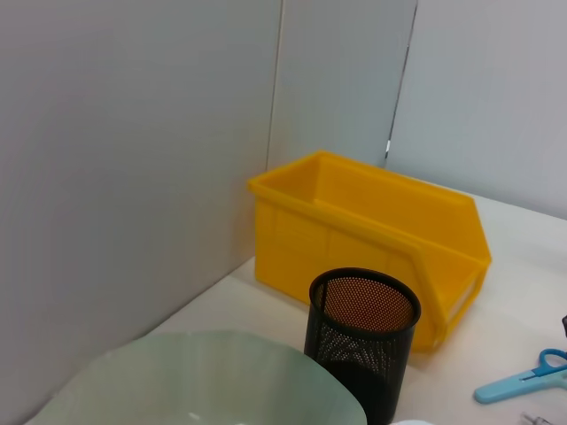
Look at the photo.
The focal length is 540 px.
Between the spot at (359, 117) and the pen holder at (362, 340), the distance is 47.9 cm.
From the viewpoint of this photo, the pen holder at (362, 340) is 37.2 cm away.
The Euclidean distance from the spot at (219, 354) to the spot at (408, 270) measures 17.5 cm.
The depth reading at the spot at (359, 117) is 78.8 cm.
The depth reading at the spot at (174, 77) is 42.8 cm.
